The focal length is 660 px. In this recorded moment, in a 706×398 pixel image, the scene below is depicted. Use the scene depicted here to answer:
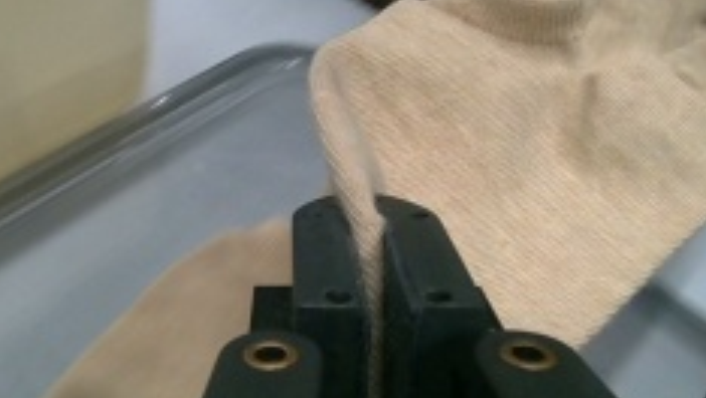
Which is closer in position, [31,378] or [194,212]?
[31,378]

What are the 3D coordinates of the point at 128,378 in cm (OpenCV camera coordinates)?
(-4.5, 3.6, 12.6)

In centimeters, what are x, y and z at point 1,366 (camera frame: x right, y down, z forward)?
(-8.3, 3.9, 14.5)

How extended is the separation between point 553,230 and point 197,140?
11.4 centimetres

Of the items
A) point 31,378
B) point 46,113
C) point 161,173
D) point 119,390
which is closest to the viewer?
point 119,390

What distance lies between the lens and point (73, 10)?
0.505 ft

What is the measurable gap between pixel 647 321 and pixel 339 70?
125 millimetres

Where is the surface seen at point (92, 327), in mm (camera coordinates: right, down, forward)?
(-65, 32, 156)

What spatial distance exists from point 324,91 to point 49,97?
86mm

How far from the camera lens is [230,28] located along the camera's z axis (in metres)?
0.237

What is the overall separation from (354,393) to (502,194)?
0.222 feet

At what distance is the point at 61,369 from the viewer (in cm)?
14.8

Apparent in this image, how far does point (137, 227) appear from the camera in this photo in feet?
0.579

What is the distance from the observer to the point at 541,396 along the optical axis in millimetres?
64

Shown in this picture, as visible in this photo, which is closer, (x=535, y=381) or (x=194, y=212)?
(x=535, y=381)

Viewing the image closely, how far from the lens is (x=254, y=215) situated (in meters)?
0.188

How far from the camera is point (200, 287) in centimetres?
14.5

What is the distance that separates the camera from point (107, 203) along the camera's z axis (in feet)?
0.586

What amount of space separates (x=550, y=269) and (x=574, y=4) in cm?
6.2

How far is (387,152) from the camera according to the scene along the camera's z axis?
130 mm

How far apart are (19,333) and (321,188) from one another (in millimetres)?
94

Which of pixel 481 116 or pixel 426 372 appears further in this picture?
pixel 481 116

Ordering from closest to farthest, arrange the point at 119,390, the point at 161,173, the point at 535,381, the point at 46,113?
the point at 535,381
the point at 119,390
the point at 46,113
the point at 161,173
